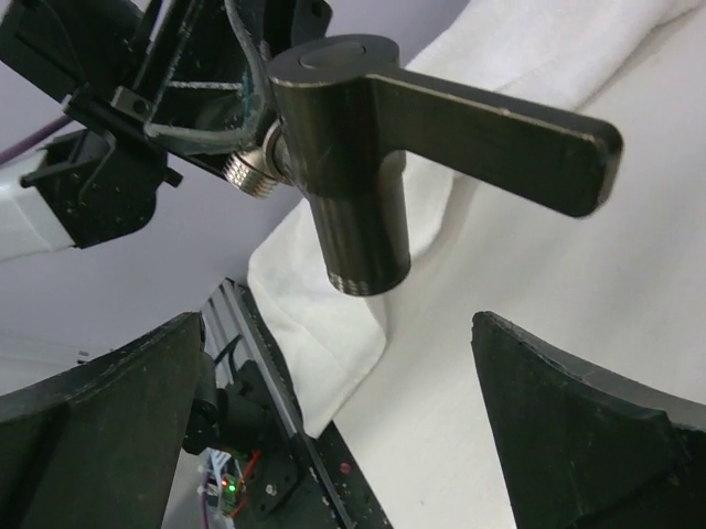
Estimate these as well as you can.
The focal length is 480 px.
Q: Answer this for the image: the point at (111, 334) closer to the camera than the point at (303, 89)? Format: JSON
A: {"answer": false}
Q: Estimate the true distance between the point at (533, 81) and the point at (629, 151). Measure in mm. Format: JSON
A: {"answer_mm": 135}
Q: What distance is the point at (490, 433) from the camera at, in mm? Format: JSON
A: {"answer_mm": 365}
Q: So how far away from us is the point at (170, 334) in this picture, in mm? Format: JSON
A: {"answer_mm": 119}
Q: The point at (629, 151) vs the point at (533, 81), which is nearer the lens? Format: JSON
A: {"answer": "point at (629, 151)"}
Q: How far back from the lens is the point at (606, 41), in mm? Format: JSON
A: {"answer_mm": 440}
Q: What's the straight distance from the point at (170, 334) over to the point at (606, 41), in mm? Format: JSON
A: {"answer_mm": 480}
